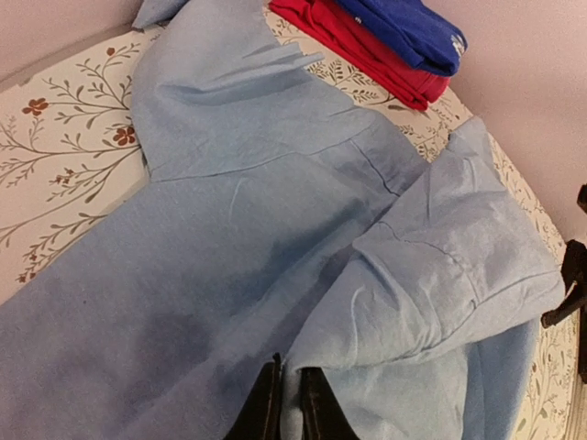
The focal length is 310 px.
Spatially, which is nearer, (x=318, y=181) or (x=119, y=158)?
(x=119, y=158)

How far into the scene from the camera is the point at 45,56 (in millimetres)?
177

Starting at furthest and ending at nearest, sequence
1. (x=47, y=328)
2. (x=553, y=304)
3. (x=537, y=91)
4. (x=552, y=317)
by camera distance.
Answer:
(x=537, y=91) → (x=552, y=317) → (x=553, y=304) → (x=47, y=328)

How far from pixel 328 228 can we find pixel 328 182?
0.035 metres

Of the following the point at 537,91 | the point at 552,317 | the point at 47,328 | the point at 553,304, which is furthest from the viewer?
the point at 537,91

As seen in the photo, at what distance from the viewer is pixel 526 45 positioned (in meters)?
0.365

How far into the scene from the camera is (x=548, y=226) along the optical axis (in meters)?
0.426

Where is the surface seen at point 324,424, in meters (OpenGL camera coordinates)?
(0.007, -0.047, -0.059)

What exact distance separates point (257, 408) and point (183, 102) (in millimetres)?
183

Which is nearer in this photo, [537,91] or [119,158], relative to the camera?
[119,158]

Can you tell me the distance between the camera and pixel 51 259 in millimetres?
132

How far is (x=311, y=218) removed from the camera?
0.668 ft

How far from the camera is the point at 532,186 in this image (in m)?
0.497

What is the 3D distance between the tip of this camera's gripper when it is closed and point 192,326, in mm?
76

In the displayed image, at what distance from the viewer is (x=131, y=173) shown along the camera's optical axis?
0.564ft

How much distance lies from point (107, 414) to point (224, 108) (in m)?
0.204

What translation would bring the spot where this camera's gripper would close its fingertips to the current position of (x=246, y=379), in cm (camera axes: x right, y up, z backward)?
(-2.4, -3.4, -5.3)

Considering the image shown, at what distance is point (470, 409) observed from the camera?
16.6cm

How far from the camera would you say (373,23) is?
0.281m

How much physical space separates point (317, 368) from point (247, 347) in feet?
0.259

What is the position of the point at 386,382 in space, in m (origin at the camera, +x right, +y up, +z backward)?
(0.057, -0.099, -0.161)

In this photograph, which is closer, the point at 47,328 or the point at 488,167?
the point at 47,328

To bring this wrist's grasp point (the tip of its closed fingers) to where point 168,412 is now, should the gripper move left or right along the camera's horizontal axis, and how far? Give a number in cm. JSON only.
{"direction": "left", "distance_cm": 6.0}

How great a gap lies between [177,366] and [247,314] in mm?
47

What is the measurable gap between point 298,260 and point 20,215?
0.170 metres

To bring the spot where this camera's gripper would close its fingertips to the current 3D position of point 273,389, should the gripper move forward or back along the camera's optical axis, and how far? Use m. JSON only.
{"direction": "back", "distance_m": 0.018}

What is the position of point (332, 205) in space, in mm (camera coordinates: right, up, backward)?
(29, 7, -214)
